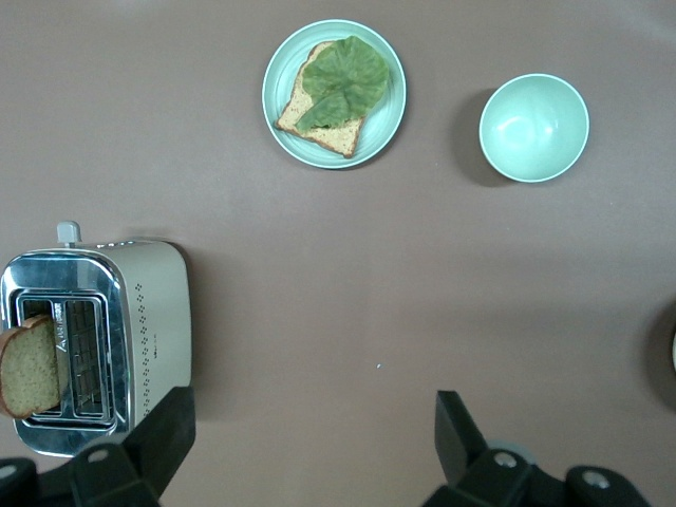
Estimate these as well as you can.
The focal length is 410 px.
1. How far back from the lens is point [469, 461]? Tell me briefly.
4.4 in.
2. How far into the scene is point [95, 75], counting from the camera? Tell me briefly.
Estimated at 23.9 in.
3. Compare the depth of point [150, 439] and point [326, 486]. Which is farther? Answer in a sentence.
It's point [326, 486].
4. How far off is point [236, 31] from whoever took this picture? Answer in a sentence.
I'd say 22.9 in.
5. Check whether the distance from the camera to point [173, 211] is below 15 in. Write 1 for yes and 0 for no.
0
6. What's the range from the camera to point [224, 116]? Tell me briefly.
Estimated at 23.6 in.
